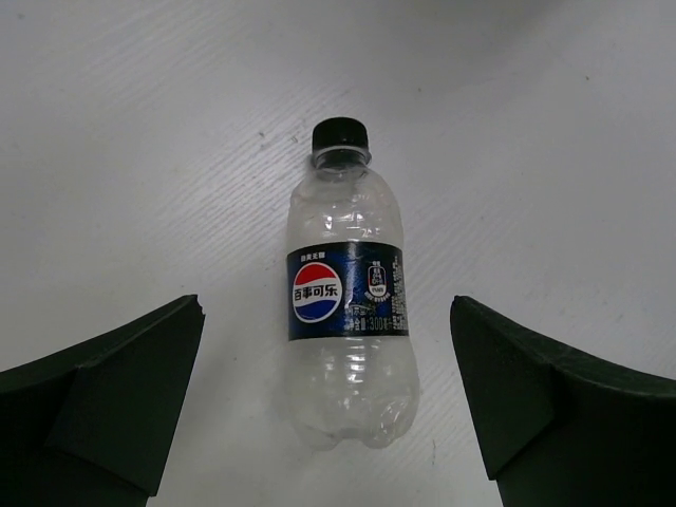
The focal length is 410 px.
depth of the spot at x=613, y=187 ... 27.0 cm
more remote of the spot at x=232, y=17 and the spot at x=399, y=264 ... the spot at x=232, y=17
the spot at x=435, y=276 distance from viewpoint ... 24.0 cm
the spot at x=386, y=64 depth (from camera) ... 25.0 cm
the spot at x=435, y=276 to the spot at x=555, y=409 straight line ... 16.3 cm
